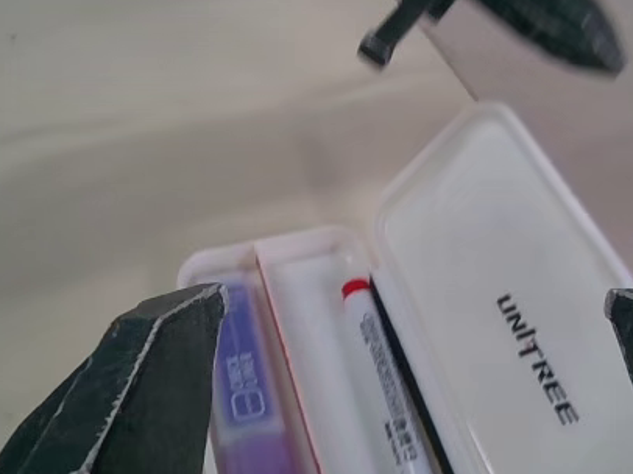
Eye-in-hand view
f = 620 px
**What's the depth to the surface at <474, 75> in millimetres? Number only.**
393

**In this photo, does the red marker at <392, 429> lie less than 500 millimeters from the point the shot was taken from?**
Yes.

**Can you tell me which is farther away, the surface at <560, 293> or the surface at <421, 253>?**
surface at <421, 253>

**depth from camera for the highlighter at <258, 429>
[millimetres] Number only.**
234

**How far is the surface at <306, 473> from me, looking through this camera in millimetres? Number only.**
231

